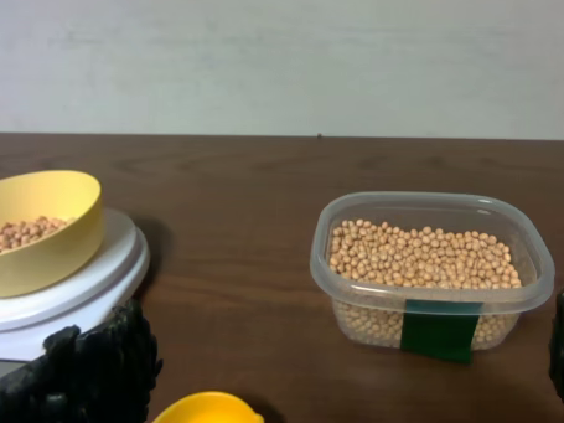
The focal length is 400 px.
How far sideways, vertically and forward or back is the yellow scoop from the tool tip in cm? Reply in plain English.
In the tool frame, the yellow scoop is offset from the fingertips by 7 cm left, 12 cm down and 8 cm forward.

what's the side-to-side gap from the fingers to the white scale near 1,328
Report lengths in cm. Reply in plain English.
The side offset from the fingertips to the white scale works out to 23 cm left.

Please report the left/right offset of the pale yellow bowl near 56,194 from the gripper. Report lengths in cm. Reply in plain English.
The left/right gap between the gripper fingers and the pale yellow bowl near 56,194 measures 25 cm left.

